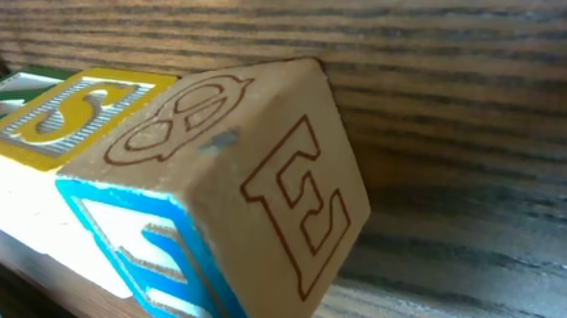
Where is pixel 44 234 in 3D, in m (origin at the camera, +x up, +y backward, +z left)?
(-0.015, -0.084, 0.048)

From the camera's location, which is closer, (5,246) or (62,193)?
(62,193)

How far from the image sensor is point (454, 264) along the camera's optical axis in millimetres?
72

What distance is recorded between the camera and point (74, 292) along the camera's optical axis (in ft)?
0.853

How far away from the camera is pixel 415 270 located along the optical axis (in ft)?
0.256

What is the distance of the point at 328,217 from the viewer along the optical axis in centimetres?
6.4

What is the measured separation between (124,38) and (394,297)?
0.073 meters

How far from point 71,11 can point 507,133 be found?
0.081m

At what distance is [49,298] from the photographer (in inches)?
12.73

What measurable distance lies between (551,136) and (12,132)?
0.276ft

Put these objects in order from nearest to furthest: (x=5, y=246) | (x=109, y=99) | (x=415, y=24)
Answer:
(x=415, y=24) < (x=109, y=99) < (x=5, y=246)

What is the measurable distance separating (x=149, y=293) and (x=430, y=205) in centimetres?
4.5

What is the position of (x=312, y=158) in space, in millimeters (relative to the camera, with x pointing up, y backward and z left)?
(0, -60, -4)

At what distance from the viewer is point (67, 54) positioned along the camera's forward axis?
9.4 cm

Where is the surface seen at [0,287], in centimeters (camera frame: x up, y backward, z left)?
(-10.6, -34.1, 23.3)

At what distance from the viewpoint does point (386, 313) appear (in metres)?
0.091

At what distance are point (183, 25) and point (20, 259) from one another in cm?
30.2

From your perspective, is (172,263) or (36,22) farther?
(36,22)

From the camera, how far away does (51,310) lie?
0.315 m

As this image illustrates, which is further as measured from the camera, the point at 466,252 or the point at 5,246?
the point at 5,246

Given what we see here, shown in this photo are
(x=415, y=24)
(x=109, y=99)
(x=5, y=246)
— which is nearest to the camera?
(x=415, y=24)

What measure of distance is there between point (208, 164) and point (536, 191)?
4.1 centimetres

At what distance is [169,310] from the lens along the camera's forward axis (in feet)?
0.217
